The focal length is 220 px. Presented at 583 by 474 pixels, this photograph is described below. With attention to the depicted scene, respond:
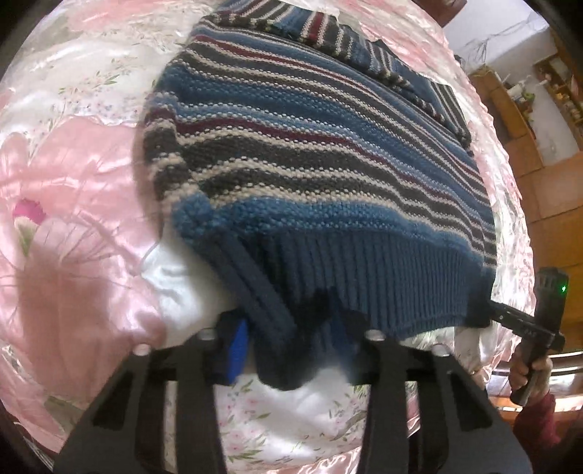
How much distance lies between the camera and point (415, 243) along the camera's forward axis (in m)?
0.17

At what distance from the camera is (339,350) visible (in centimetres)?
8.3

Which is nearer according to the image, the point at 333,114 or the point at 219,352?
the point at 219,352

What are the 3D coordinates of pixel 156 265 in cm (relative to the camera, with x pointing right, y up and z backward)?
(-7.0, -1.3, -9.9)

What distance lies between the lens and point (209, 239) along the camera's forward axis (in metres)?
0.10

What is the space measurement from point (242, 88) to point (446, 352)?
194 millimetres

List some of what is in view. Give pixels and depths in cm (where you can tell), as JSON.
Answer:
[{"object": "knitted sweater", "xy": [309, 153], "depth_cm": 14.3}, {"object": "pink floral satin bedspread", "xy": [73, 218]}]

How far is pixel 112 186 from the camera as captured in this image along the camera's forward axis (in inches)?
3.65

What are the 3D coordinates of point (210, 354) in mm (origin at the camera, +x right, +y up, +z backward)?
(-29, -40, -67)

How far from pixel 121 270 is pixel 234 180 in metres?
0.08

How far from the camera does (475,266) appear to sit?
9.01 inches

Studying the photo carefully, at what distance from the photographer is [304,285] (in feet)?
0.38

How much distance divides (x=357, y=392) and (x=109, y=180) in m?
0.22

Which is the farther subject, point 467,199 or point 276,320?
point 467,199

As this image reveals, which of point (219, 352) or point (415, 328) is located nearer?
point (219, 352)

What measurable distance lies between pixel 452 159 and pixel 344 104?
0.23 meters

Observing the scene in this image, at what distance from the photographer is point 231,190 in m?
0.11

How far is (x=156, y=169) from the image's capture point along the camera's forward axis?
9.1 centimetres
